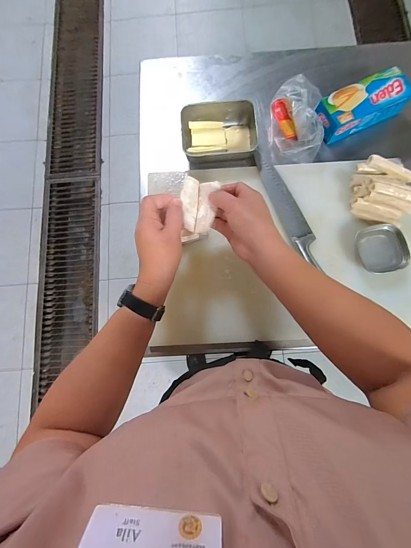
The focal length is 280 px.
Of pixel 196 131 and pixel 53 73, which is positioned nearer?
pixel 196 131

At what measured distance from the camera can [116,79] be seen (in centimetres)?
169.6

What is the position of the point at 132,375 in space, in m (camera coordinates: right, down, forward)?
(-0.091, 0.127, 0.344)

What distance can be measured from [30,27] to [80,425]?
2.444 meters

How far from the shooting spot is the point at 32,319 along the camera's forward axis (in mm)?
1399

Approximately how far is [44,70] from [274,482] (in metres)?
2.299

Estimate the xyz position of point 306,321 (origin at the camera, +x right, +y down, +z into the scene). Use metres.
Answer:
(0.116, 0.055, 0.316)

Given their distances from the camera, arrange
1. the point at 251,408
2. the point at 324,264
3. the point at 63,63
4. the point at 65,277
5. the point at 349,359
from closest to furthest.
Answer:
the point at 251,408
the point at 349,359
the point at 324,264
the point at 65,277
the point at 63,63

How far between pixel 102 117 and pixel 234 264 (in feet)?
5.324

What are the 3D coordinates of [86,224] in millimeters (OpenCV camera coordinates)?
(-730, -301, 1690)

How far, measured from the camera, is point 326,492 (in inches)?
6.60

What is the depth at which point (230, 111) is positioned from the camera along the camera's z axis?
51.0 cm

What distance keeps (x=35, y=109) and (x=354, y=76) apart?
1.806 meters

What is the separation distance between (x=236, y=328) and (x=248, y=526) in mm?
288

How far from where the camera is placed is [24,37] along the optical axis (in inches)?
68.07

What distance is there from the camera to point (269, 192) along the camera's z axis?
48.9cm

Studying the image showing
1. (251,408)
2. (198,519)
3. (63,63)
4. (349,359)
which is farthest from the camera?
(63,63)

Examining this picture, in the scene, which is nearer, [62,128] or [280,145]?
[280,145]

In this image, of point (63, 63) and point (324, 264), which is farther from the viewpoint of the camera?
point (63, 63)

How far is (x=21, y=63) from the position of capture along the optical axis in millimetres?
1728

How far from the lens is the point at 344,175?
0.498 meters

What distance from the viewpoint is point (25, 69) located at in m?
1.720

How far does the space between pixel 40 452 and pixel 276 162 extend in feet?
1.807
